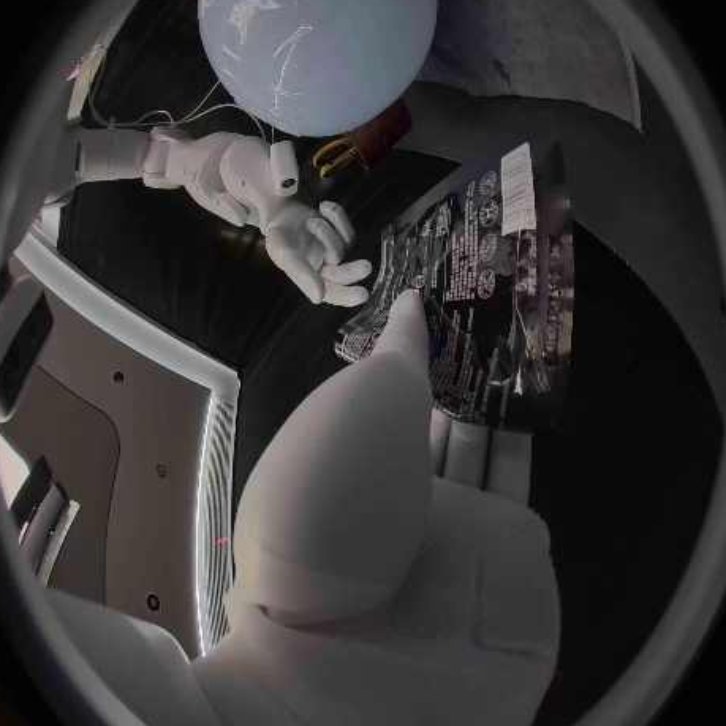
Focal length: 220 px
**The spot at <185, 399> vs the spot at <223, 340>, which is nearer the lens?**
the spot at <185, 399>

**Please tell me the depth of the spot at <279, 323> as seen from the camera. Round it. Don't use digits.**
fifty-one inches

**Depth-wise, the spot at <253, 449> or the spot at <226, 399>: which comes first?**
the spot at <253, 449>

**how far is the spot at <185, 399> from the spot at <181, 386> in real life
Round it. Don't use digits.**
three inches

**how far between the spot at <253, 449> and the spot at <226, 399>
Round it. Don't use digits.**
nineteen inches

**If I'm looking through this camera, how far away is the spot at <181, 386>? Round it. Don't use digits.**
forty-three inches

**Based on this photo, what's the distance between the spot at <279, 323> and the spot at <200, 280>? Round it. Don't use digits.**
twenty-one inches

